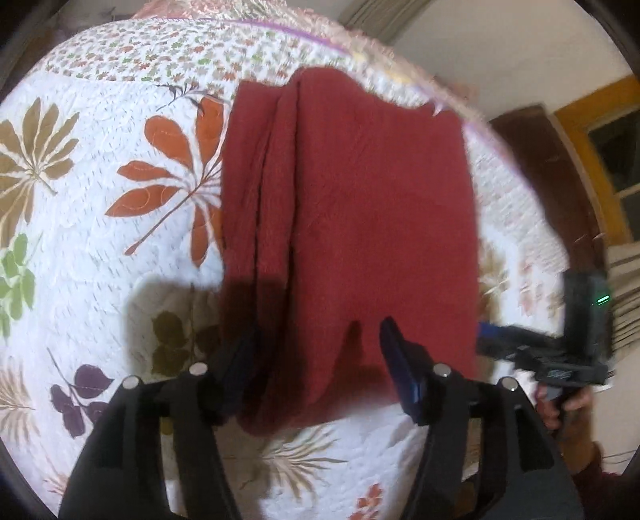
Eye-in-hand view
<question>Estimate depth: pixel (181,164). A rough figure will do. Spell it out.</question>
<answer>Six inches.</answer>
<question>Which is the more faraway one, pixel (478,165) or pixel (191,191)?</question>
<answer>Pixel (478,165).</answer>
<question>Let me know the depth of pixel (271,113). A rough figure will do. Spell it out.</question>
<answer>Seven inches.</answer>
